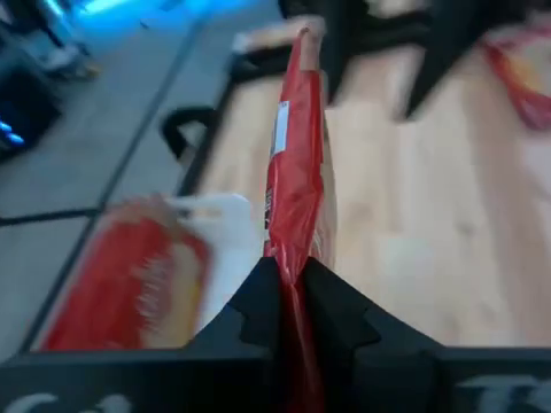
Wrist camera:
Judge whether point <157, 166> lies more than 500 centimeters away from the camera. no
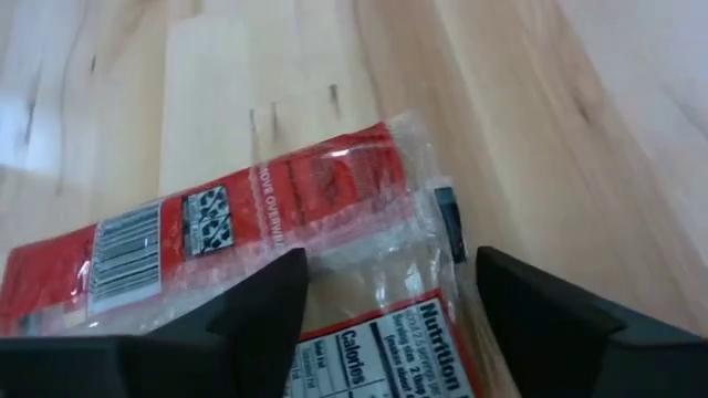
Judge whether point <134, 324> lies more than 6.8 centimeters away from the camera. yes
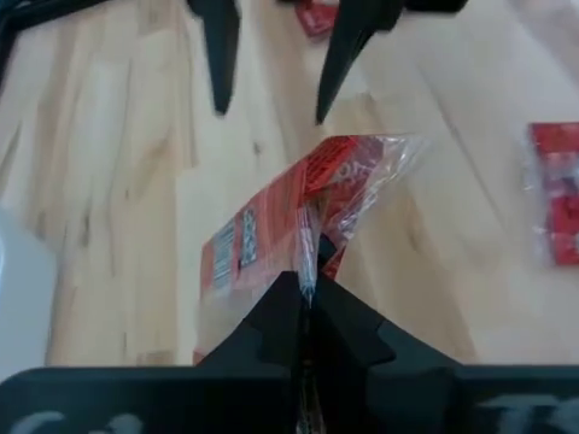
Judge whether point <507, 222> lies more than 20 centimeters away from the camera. yes
